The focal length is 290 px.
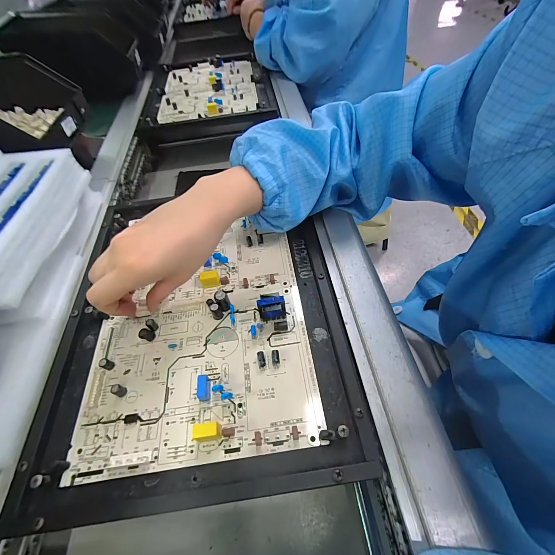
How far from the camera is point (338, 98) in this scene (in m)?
0.695

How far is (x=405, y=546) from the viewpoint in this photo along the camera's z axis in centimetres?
17.9

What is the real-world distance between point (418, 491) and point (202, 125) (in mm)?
601

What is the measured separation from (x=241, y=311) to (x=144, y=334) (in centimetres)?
9.2

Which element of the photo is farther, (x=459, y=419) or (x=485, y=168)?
(x=459, y=419)

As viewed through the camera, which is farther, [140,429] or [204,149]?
[204,149]

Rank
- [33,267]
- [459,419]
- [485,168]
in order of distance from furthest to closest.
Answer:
[459,419]
[33,267]
[485,168]

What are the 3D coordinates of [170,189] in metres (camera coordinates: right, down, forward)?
(-0.217, -0.179, 0.590)

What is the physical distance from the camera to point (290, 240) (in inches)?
13.24

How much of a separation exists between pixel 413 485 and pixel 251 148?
11.32 inches

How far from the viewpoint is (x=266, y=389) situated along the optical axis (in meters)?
0.239

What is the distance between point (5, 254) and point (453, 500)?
37.2 centimetres

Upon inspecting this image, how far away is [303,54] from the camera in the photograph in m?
0.550

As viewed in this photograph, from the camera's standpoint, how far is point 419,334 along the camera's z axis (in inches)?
16.06

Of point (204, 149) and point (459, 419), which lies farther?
point (204, 149)

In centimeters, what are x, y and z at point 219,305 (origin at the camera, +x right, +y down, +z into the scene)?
(-5.5, 2.7, 27.5)

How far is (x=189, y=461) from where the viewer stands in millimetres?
212

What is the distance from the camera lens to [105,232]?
364 millimetres

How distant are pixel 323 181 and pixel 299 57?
0.429m

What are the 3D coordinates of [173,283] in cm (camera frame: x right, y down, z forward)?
(-9.3, 0.5, 25.7)

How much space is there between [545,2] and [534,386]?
0.708ft

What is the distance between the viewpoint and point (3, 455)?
8.14 inches

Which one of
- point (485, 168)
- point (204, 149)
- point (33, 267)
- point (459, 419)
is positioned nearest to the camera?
point (485, 168)
